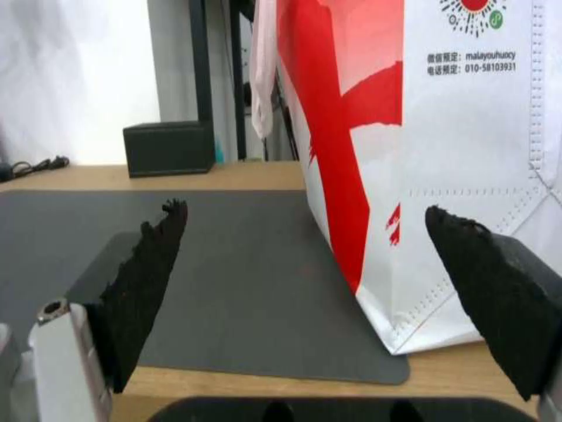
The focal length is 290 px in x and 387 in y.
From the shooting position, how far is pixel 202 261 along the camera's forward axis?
352 mm

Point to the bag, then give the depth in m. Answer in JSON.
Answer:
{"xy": [468, 146], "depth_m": 0.204}

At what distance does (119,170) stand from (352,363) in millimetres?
815

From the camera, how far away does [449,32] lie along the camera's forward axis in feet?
0.629

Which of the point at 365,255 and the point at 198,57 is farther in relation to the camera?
the point at 198,57

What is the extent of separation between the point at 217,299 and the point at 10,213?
20.82 inches

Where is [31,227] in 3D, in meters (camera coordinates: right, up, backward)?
(-0.426, -0.022, -0.476)

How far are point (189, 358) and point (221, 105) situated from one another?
1301 mm

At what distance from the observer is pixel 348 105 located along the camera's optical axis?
0.207 meters

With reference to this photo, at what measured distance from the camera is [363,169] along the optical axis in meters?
0.212

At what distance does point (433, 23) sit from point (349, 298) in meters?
0.186

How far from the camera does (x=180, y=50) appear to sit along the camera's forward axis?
975 mm

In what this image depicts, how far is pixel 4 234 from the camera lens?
1.504ft

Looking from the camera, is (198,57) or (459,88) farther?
(198,57)

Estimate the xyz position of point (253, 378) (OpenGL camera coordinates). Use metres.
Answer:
(-0.022, -0.092, -0.207)

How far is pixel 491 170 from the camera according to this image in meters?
0.207

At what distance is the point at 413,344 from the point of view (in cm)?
21.4
